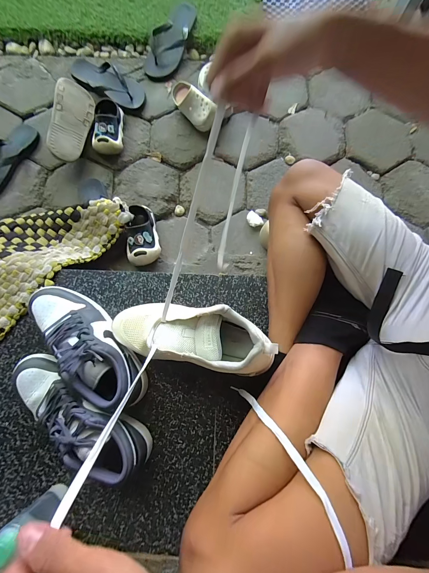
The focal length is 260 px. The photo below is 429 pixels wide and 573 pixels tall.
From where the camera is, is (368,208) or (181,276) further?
(181,276)

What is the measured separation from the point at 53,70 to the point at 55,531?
119.5cm

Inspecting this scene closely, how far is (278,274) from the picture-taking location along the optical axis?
1.527ft

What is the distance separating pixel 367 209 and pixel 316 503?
43.0 cm

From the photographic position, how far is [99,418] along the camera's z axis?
1.340ft

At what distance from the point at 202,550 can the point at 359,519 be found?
0.175 m

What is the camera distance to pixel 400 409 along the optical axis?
1.178ft

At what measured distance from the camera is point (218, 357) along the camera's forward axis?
416mm

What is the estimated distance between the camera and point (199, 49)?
2.881ft

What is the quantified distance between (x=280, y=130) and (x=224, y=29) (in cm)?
40.1

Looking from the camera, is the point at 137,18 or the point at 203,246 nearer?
the point at 203,246

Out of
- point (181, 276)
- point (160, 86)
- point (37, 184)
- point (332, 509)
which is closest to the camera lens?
point (332, 509)

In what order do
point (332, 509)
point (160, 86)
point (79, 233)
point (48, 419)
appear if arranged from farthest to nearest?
1. point (160, 86)
2. point (79, 233)
3. point (48, 419)
4. point (332, 509)

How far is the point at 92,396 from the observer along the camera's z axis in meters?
0.418

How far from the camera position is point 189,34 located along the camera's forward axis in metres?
0.859

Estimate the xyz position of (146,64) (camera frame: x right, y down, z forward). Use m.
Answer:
(-0.223, -0.731, 0.861)

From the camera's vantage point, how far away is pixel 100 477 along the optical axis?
38.7cm

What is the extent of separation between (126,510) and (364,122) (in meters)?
1.144

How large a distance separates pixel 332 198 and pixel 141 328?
1.310 ft

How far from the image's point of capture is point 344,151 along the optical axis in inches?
31.06

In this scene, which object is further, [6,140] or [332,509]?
[6,140]

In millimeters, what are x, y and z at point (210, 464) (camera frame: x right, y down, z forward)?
(-8, 323, 475)

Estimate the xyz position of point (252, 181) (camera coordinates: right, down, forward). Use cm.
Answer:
(11.3, -31.4, 78.2)
